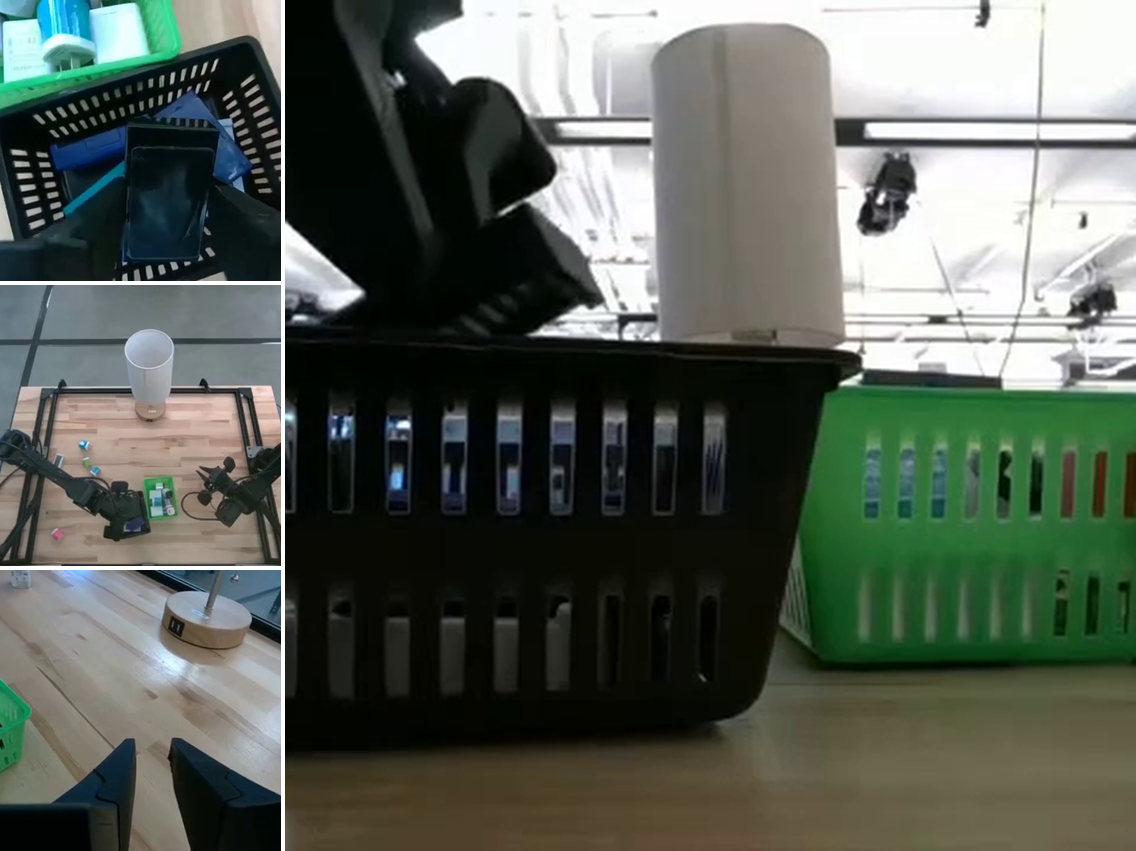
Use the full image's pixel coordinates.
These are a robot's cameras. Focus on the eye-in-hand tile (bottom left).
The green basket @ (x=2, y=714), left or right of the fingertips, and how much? 4.7 inches to the left
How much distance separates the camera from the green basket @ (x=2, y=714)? approximately 8.3 inches
